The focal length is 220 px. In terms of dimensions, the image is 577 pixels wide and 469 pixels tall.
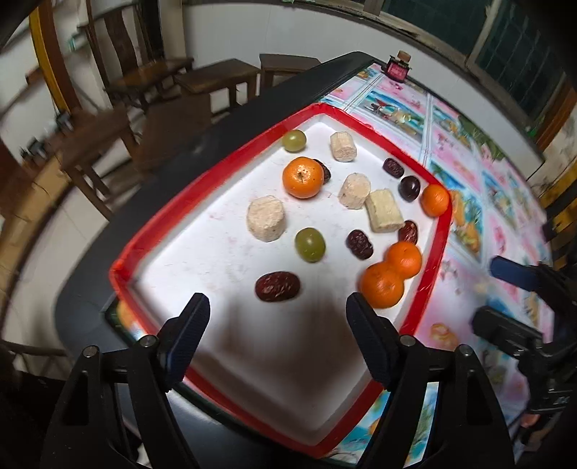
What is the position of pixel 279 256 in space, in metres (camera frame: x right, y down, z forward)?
(0.001, 0.016, 0.178)

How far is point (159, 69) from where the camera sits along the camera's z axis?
880 millimetres

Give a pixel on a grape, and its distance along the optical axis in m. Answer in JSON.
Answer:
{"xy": [308, 244], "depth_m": 0.164}

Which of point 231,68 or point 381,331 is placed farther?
point 231,68

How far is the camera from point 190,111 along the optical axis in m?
0.671

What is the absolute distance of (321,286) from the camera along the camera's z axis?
0.171 meters

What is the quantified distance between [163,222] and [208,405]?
0.145 m

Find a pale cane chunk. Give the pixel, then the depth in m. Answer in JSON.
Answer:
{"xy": [265, 219], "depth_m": 0.167}

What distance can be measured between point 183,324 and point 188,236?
0.357 feet

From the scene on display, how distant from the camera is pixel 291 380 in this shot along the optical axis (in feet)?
0.452

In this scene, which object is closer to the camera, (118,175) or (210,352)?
(210,352)

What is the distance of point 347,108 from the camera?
29.7 centimetres

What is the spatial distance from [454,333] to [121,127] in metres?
1.086

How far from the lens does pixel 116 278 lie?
12.9 centimetres

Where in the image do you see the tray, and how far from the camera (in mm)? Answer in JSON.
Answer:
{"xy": [437, 252], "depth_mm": 175}

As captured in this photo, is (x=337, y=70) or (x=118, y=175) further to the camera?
(x=118, y=175)

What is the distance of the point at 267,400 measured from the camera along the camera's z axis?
0.424ft

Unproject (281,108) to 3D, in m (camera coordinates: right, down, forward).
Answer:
(0.004, -0.175, 0.269)

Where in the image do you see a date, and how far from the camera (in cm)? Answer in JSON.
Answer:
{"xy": [277, 285], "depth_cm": 15.3}

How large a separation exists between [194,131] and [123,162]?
81.1cm

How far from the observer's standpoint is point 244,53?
4.019 feet
